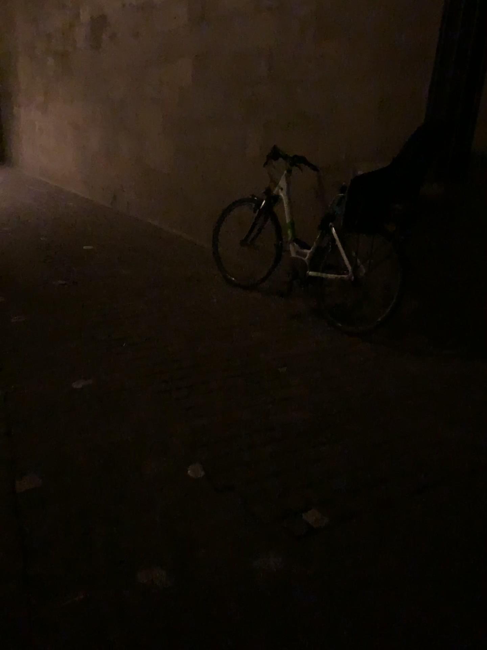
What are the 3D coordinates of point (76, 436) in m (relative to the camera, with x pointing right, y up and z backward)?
(-0.72, -0.52, -2.34)

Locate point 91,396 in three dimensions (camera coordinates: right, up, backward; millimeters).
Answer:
(-749, -387, -2674)

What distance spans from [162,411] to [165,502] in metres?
0.64

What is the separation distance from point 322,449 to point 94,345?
1598 mm

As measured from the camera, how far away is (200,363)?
9.98 feet

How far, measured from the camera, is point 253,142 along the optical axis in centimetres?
473

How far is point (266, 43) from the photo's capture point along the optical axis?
4422 millimetres

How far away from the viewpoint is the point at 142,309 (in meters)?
3.78

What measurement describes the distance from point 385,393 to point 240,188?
281 cm

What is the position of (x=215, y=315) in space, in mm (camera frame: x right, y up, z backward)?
(-185, 21, -3717)

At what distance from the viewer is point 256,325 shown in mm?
3564

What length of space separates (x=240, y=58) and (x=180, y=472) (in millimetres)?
3875

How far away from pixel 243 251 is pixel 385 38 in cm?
182

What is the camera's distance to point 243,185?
16.1 ft

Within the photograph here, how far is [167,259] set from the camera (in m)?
4.97

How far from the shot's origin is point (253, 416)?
2.53m

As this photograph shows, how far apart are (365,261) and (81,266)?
2441 millimetres

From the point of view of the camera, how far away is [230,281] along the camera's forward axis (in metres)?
4.34
